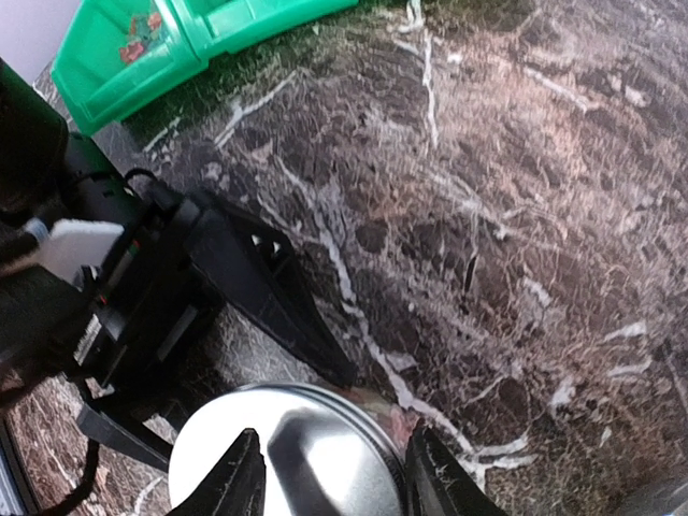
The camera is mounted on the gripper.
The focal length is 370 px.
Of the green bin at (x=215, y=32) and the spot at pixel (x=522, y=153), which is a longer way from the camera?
The green bin at (x=215, y=32)
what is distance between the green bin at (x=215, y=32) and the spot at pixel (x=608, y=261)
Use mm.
About 256 mm
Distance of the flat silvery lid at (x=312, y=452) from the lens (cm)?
About 9.4 cm
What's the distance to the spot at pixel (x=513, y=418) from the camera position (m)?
About 0.135 m
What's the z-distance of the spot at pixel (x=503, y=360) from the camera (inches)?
About 5.6 in
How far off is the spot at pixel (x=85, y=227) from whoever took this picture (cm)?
About 10.9 cm
